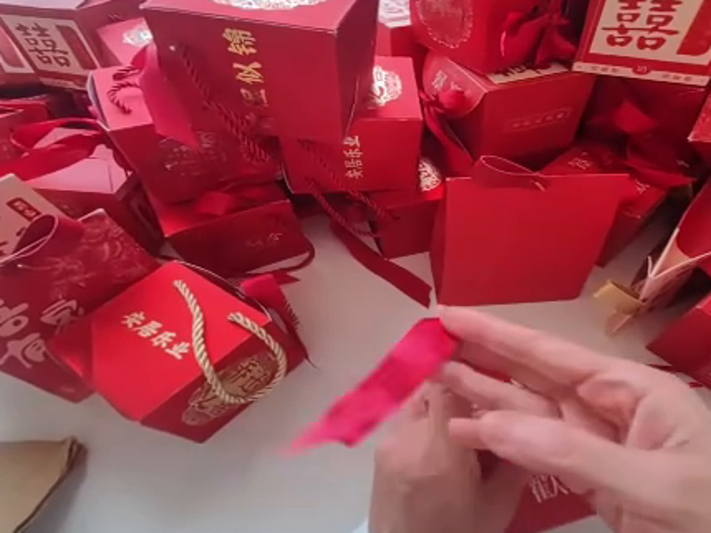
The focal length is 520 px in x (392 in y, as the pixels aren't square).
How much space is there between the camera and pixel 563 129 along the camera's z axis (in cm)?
38.3

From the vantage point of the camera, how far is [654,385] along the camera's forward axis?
0.159m

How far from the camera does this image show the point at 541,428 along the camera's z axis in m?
0.161

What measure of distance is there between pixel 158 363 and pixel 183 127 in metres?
0.168

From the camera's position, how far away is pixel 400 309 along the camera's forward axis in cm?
42.2

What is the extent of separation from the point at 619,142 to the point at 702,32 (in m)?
0.120

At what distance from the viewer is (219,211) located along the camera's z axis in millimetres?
359

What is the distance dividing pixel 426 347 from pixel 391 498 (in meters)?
0.082

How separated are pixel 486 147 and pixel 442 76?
7.8 cm

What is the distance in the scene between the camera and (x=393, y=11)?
1.273 ft

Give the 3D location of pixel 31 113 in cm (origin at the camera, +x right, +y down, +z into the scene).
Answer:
(-26.1, -16.8, 45.7)

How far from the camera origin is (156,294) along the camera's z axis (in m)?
0.341

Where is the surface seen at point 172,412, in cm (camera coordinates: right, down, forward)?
(-9.5, 10.2, 31.2)

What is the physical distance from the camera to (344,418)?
0.195 m

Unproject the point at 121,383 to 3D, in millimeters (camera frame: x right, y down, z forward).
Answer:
(-121, 80, 311)

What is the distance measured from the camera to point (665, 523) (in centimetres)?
13.5
